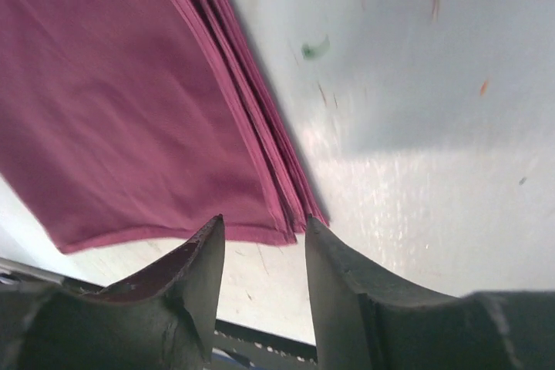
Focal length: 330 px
Q: State the lateral offset of the cloth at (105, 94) with respect to the gripper tips. I need it in cm. A rough figure will do.
A: Maybe 9 centimetres to the left.
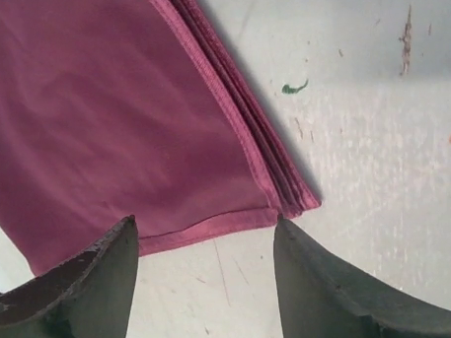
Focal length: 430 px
Q: State the lateral offset of the maroon napkin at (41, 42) with respect to the gripper tips. I need it in cm. A rough figure will do.
A: Maybe 9 centimetres to the left.
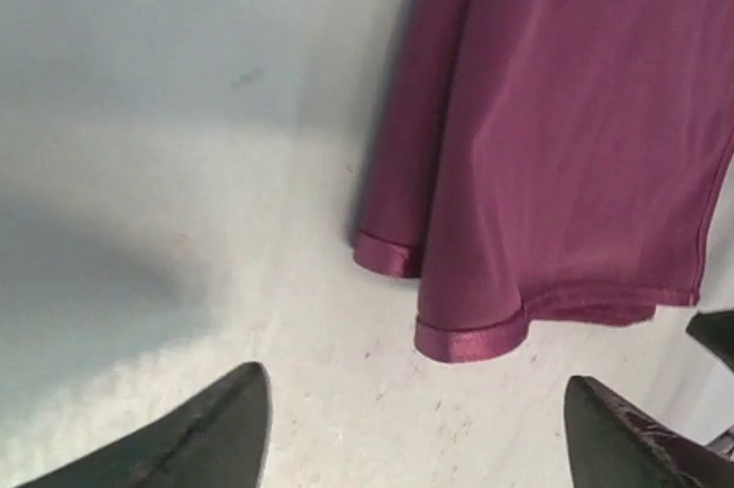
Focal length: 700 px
Q: State the lateral offset of the cloth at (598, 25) with respect to the gripper tips. I need it in cm. A rough figure will do.
A: Maybe 6 centimetres to the right.
